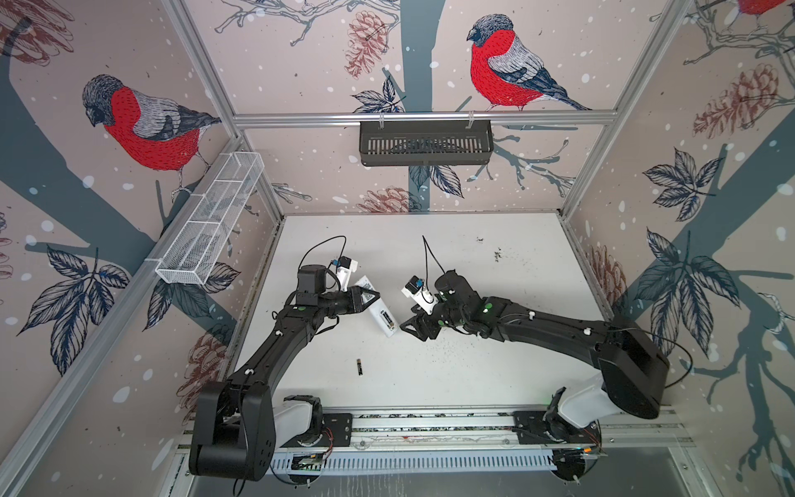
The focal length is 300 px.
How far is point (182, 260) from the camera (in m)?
0.714
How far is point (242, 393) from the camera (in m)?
0.444
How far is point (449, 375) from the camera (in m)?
0.839
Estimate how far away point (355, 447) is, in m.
0.729
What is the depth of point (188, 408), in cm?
77.8
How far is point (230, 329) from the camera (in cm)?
96.0
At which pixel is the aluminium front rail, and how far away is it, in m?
(413, 429), 0.761 m
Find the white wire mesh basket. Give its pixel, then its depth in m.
(191, 259), 0.720 m
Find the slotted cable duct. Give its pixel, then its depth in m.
(332, 462), 0.711 m
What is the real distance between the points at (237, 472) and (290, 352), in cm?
17.9
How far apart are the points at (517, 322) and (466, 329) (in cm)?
10.7
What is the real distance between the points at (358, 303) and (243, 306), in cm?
53.2
